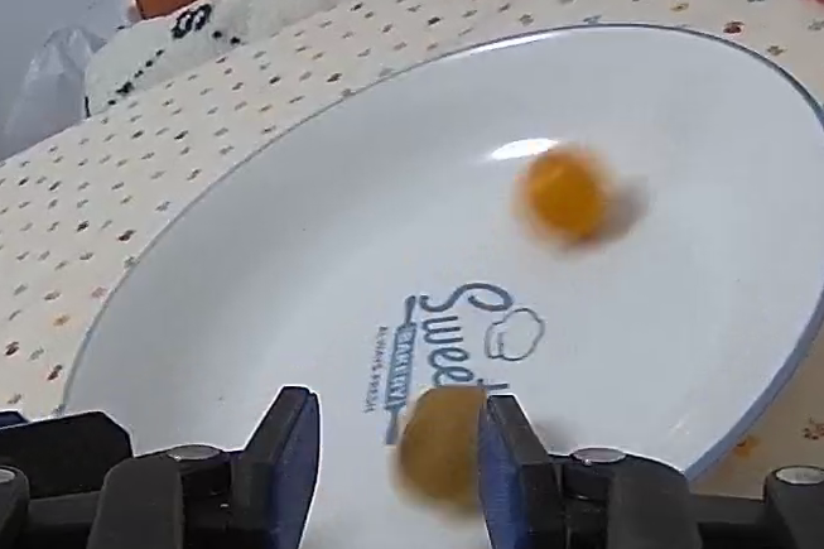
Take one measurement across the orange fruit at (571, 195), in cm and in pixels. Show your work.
True size ≈ 2.5 cm
Endpoints: (532, 222), (606, 172)
Apparent size = √((606 - 532)² + (222 - 172)²) = 89 px
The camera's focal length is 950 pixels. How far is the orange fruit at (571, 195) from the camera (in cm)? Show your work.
Distance = focal length × true size / apparent size = 950 × 2.5 / 89 = 26.7 cm
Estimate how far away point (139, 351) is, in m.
0.264
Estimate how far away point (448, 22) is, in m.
0.445
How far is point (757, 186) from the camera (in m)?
0.215
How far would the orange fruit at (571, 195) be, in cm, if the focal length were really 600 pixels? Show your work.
Distance = focal length × true size / apparent size = 600 × 2.5 / 89 = 16.9 cm
